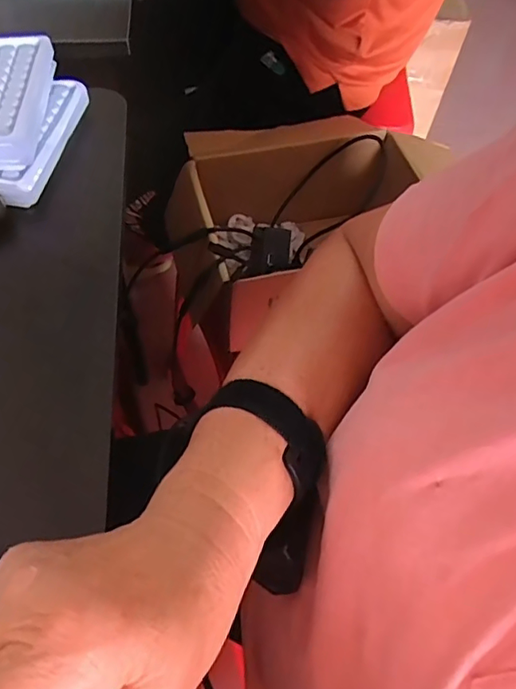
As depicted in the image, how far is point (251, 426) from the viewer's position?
25.7 centimetres

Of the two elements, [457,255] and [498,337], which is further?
[457,255]

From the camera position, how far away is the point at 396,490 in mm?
218

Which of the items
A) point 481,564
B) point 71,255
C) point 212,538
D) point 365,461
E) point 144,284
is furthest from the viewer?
point 144,284

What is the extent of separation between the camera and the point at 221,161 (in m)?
0.66

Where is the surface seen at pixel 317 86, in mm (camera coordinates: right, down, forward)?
(87, -385, 771)

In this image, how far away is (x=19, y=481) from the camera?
0.28 meters

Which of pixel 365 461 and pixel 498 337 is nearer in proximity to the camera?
pixel 498 337

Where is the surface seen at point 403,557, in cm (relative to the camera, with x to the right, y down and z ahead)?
(5.6, 8.3, 21.4)

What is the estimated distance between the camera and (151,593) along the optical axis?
17.6cm

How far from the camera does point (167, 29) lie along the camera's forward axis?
97.7 cm

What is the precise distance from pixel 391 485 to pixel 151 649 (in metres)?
0.11

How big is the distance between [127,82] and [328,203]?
0.55 metres

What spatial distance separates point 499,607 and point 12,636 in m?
0.15

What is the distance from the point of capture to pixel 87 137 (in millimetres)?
420

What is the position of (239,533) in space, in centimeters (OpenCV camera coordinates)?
(-0.8, 7.8, 22.2)

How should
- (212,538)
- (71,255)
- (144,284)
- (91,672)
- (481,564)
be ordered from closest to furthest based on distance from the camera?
(91,672)
(481,564)
(212,538)
(71,255)
(144,284)

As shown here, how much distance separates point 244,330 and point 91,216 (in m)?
0.30

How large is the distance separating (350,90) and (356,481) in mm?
701

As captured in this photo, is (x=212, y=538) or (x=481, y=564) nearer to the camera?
(x=481, y=564)

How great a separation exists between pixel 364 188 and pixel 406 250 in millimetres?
533

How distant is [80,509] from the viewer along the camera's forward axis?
0.27 m

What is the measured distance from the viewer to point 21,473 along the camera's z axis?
0.28 metres
